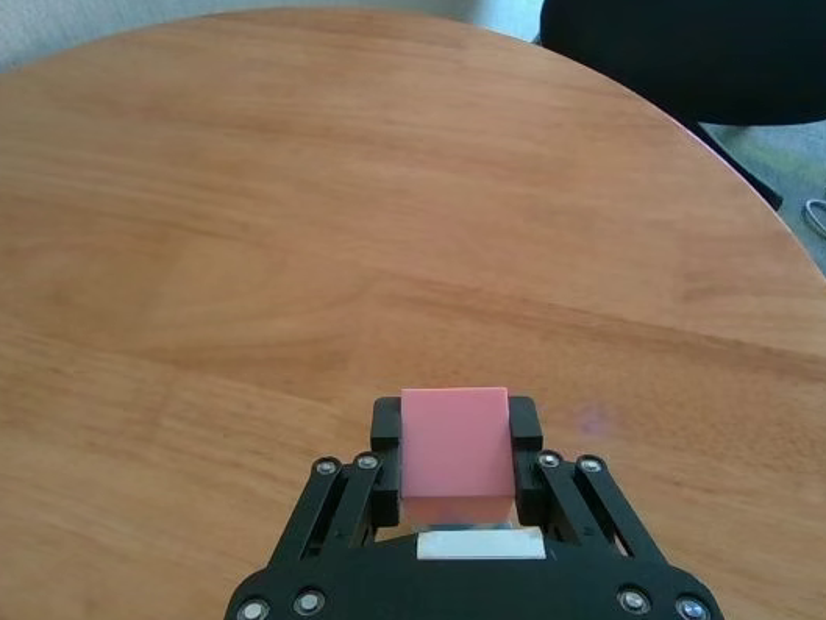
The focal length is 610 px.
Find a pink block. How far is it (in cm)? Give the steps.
Pixel: (456, 428)
Edges: (404, 457), (511, 454)
Size in pixels = √((511 - 404)² + (457 - 454)²) = 107 px
Physical size ≈ 2.8 cm
Depth = focal length · physical size / size in pixels = 610 · 2.8 / 107 = 16.0 cm
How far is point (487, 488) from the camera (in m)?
0.15
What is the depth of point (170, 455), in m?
0.26
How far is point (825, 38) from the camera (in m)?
0.96
